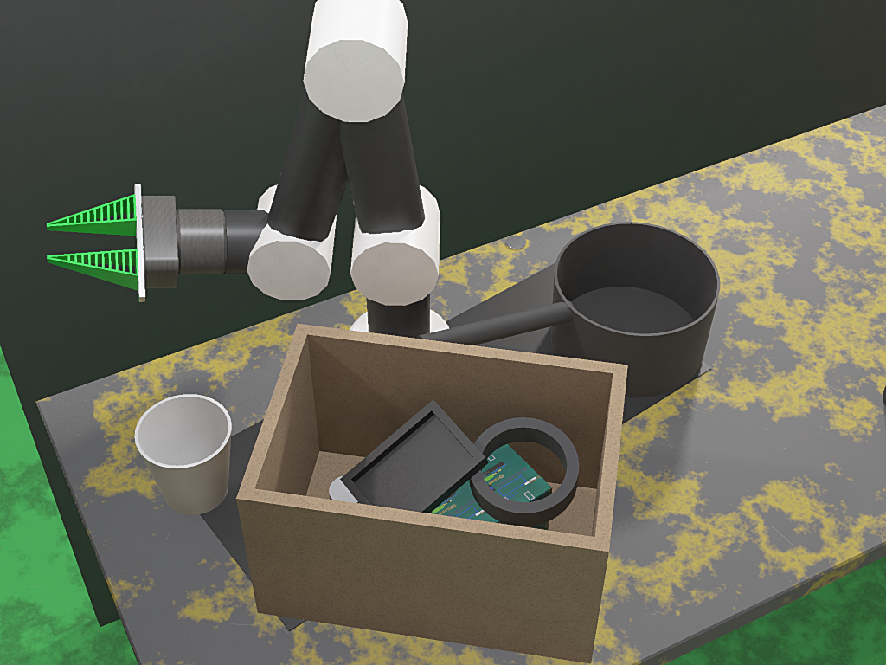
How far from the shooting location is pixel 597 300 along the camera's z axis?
1.444 metres

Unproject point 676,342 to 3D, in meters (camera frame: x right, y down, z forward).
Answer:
(0.232, 0.010, 1.297)

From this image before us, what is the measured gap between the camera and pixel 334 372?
120.8 cm

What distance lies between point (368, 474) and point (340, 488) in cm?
7.1

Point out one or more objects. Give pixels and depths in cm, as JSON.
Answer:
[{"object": "cup", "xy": [186, 442], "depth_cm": 126.6}]

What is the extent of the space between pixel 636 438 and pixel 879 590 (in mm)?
1052

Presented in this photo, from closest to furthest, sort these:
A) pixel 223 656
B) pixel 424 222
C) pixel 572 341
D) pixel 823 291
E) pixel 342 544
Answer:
pixel 342 544 < pixel 223 656 < pixel 424 222 < pixel 572 341 < pixel 823 291

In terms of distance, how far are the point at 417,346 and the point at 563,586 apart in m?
0.252

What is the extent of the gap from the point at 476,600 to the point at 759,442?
37.9 centimetres

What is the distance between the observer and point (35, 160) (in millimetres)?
1485

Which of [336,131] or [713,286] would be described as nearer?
[336,131]

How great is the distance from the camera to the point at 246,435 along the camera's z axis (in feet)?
4.313

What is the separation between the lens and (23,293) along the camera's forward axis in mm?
1600

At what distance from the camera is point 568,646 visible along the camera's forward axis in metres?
1.122

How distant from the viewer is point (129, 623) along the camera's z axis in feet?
3.824

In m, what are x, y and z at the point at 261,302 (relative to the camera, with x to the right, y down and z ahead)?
(-0.251, -0.041, 1.803)

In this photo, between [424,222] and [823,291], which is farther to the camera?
[823,291]

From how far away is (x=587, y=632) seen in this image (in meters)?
1.101
